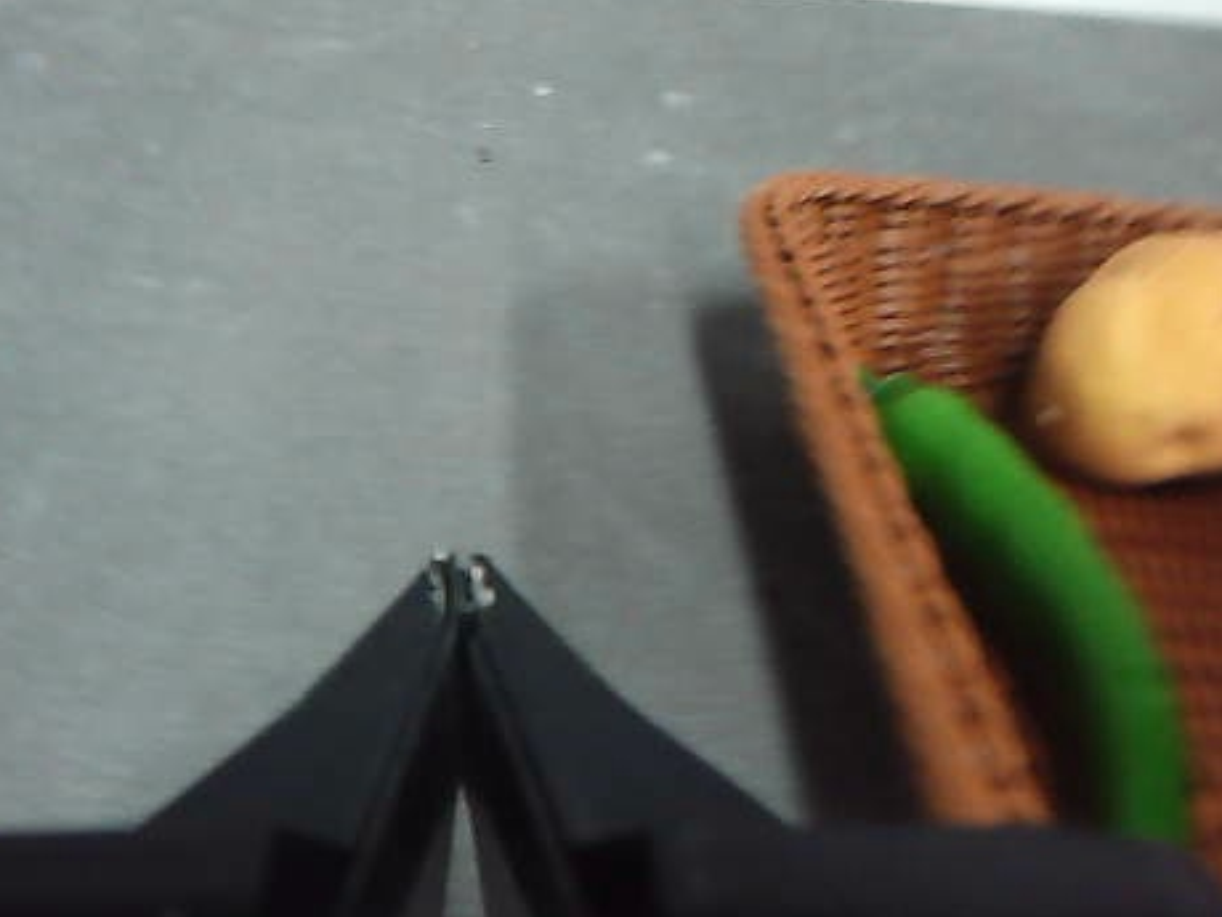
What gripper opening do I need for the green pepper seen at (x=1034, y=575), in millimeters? 29 mm.
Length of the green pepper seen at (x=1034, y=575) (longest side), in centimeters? 11.9 cm.
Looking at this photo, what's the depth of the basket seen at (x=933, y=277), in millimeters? 368 mm.
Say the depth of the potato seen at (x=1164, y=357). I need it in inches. 12.0 in.
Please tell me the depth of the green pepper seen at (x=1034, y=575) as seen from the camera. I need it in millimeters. 264 mm.
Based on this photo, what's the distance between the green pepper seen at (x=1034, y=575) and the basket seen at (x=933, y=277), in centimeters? 12.7 cm.
